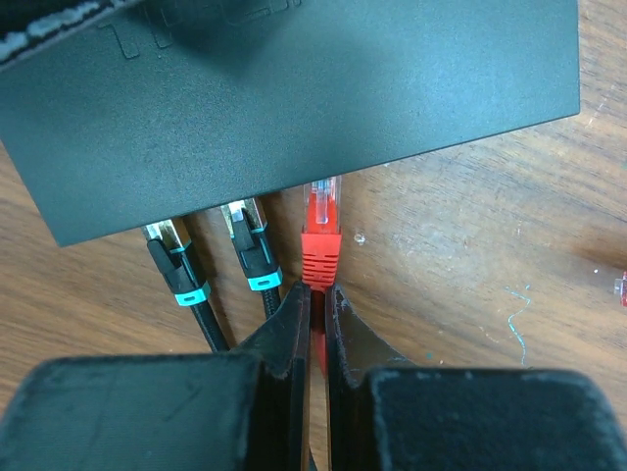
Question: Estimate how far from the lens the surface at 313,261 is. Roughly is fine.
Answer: 13 centimetres

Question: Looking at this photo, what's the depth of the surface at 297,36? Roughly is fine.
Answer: 10 centimetres

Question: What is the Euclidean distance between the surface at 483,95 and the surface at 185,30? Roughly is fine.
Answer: 8 centimetres

